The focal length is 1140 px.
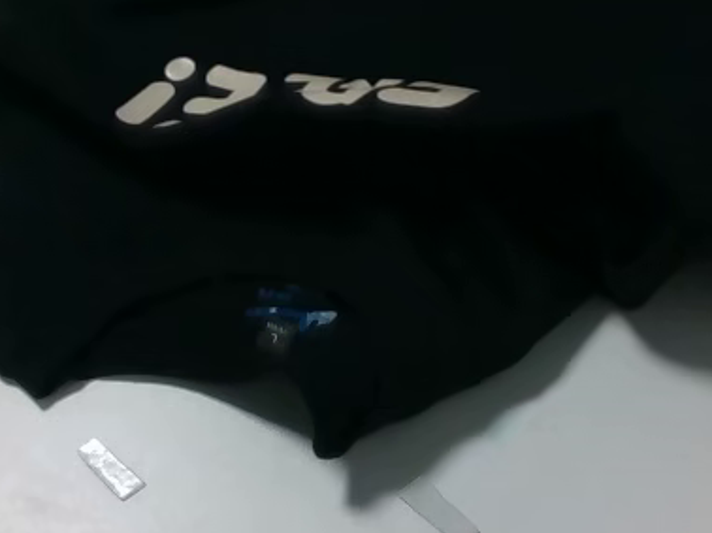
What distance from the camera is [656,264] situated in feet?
1.415

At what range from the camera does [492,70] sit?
0.508 meters

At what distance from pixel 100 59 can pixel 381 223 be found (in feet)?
0.589

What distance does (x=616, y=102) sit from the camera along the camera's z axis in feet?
1.537

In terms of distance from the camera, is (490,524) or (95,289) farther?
(95,289)

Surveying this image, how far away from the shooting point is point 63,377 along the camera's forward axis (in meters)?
0.457

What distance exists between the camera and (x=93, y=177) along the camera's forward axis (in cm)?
51.8

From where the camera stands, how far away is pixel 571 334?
1.486 ft

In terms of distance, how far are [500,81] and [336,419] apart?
0.560ft

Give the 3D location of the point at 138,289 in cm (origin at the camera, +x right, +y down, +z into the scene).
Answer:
(-9.0, 0.9, 47.4)

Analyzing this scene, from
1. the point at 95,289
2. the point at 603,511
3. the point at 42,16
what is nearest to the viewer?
the point at 603,511

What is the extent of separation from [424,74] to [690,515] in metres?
0.220

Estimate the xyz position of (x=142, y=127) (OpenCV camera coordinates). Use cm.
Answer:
(-9.5, -6.2, 50.8)

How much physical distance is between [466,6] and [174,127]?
15.7 centimetres

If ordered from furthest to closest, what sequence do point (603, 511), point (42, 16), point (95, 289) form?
point (42, 16)
point (95, 289)
point (603, 511)

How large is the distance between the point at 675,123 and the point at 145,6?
0.897ft

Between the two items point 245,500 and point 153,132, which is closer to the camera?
point 245,500

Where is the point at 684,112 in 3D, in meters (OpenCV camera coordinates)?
(0.132, -0.062, 0.465)

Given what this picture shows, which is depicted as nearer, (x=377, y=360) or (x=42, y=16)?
(x=377, y=360)

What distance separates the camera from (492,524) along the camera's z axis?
15.99 inches

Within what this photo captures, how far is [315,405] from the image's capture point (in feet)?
1.345

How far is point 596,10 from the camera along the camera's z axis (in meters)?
0.540
